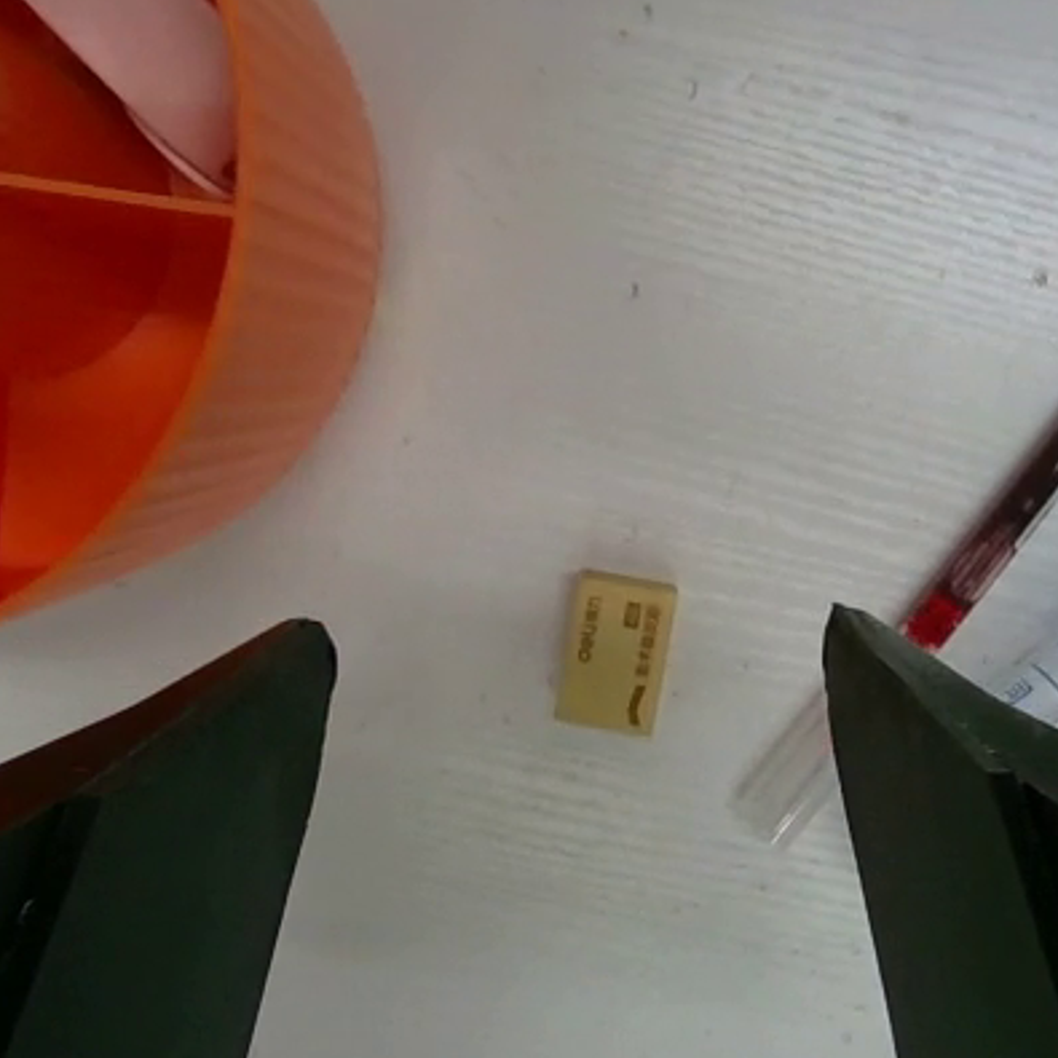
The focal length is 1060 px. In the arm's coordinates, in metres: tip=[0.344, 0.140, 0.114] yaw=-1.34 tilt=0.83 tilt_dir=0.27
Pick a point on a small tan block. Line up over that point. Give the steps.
Small tan block: pixel (622, 614)
Spot straight below the gripper: (609, 572)
Gap right in the image ≈ 0.003 m
Gap up in the image ≈ -0.009 m
Image right, in the arm's axes = (cos(yaw), sin(yaw)) = (cos(-1.34), sin(-1.34)) = (0.229, -0.973)
Image up, in the arm's axes = (-sin(yaw), cos(yaw)) = (0.973, 0.229)
Move = gap right * image right + gap up * image up = 0.003 * (0.229, -0.973) + (-0.009) * (0.973, 0.229) = (-0.008, -0.005) m
New position = tip + move = (0.344, 0.140) + (-0.008, -0.005) = (0.336, 0.135) m
Length of the move = sqrt((-0.008)^2 + (-0.005)^2) = 0.009 m
Already lined up (within 0.02 m)? 0.009 < 0.02, so yes
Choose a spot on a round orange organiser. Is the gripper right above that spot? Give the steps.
Round orange organiser: pixel (38, 360)
Spot straight below the gripper: (609, 572)
Gap right in the image ≈ -0.103 m
Gap up in the image ≈ 0.045 m
Image right, in the arm's axes = (cos(yaw), sin(yaw)) = (cos(-1.34), sin(-1.34)) = (0.229, -0.973)
Image up, in the arm's axes = (-sin(yaw), cos(yaw)) = (0.973, 0.229)
Move = gap right * image right + gap up * image up = -0.103 * (0.229, -0.973) + 0.045 * (0.973, 0.229) = (0.020, 0.111) m
New position = tip + move = (0.344, 0.140) + (0.020, 0.111) = (0.364, 0.251) m
Length of the move = sqrt(0.020^2 + 0.111^2) = 0.113 m
Lined up (within 0.02 m)? 0.113 >= 0.02, so no
